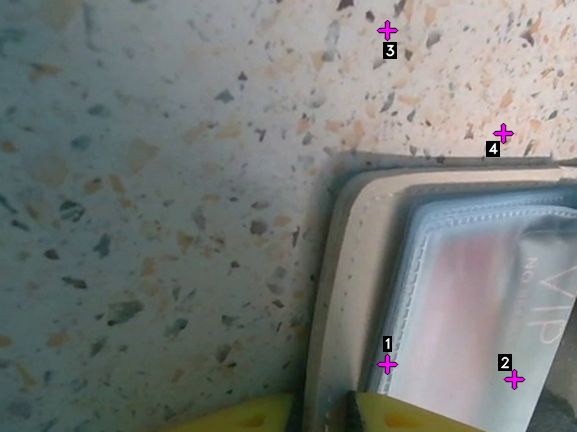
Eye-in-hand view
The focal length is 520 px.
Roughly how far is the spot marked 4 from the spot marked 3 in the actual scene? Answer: approx. 3.6 cm
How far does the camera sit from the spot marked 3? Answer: approx. 7.1 cm
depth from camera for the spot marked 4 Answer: approx. 9.3 cm
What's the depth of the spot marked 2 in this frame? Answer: approx. 11.0 cm
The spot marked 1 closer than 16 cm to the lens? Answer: yes
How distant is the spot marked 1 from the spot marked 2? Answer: approx. 3.9 cm
